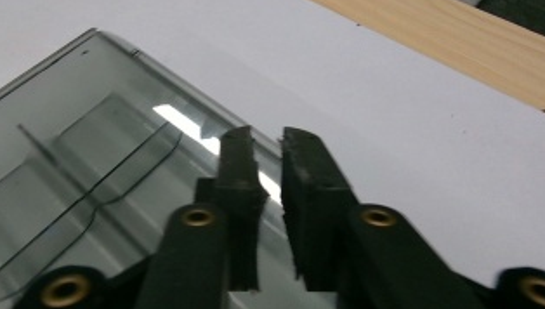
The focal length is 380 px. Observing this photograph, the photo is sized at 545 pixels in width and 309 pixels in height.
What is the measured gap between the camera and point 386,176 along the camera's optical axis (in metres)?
0.206

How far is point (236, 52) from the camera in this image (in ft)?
0.816

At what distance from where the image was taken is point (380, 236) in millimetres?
70

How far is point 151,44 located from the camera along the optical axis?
250mm

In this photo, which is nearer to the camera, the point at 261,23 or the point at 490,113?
the point at 490,113

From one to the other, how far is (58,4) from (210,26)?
12.4 centimetres

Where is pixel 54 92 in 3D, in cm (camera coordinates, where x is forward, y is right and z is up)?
(22.6, -13.9, 3.9)

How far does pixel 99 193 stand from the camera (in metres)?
0.192

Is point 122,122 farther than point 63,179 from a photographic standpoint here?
Yes

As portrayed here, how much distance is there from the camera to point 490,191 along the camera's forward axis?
205 millimetres

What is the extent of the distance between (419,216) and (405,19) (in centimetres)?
17.5

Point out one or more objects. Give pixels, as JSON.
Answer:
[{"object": "clear box", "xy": [84, 181]}]

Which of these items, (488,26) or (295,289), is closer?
(295,289)

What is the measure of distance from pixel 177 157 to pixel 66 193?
2.42 inches

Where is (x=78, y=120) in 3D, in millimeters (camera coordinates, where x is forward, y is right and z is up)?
(216, -117, 20)

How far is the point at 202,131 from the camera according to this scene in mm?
216

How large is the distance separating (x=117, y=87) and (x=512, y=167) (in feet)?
0.759

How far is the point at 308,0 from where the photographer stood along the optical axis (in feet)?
0.912
